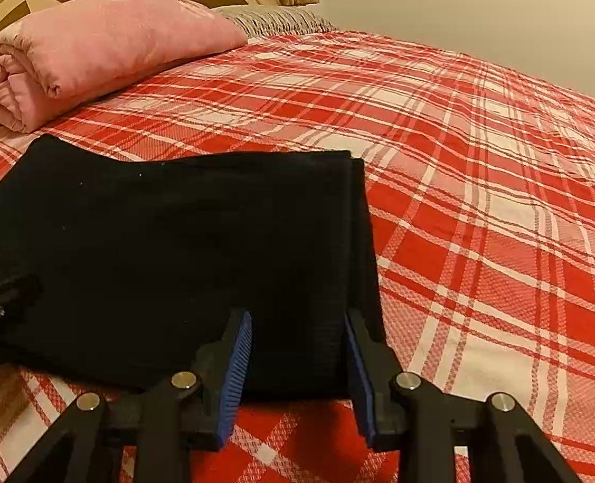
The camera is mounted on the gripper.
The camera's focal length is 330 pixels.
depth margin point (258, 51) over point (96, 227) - 0.526 meters.
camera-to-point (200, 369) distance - 0.083 meters.
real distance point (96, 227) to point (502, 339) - 0.235 meters.
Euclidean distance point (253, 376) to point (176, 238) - 0.077 meters.
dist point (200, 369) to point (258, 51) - 0.780 meters.
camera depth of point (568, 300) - 0.163 meters.
